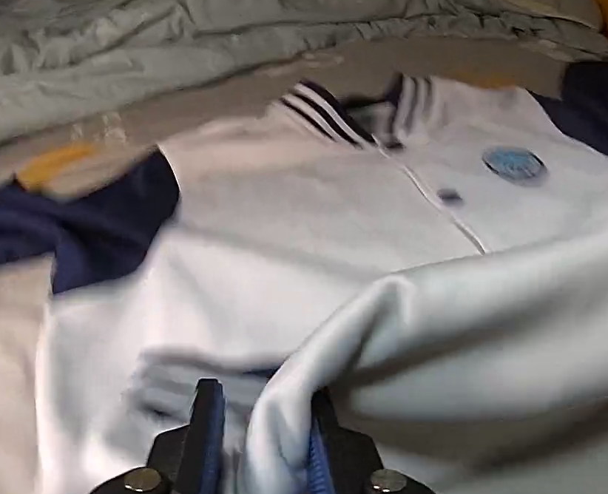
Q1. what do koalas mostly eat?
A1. eucalyptus leaves

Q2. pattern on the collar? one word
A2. striped

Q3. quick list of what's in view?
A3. white and navy jacket, bedding, gripper jaws

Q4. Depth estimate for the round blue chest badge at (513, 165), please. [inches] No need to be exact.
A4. It's about 15 in away.

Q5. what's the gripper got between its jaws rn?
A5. a fold of white fabric

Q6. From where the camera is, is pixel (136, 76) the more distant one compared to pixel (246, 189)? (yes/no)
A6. Yes

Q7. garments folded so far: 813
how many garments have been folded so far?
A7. 813 garments have been folded so far.

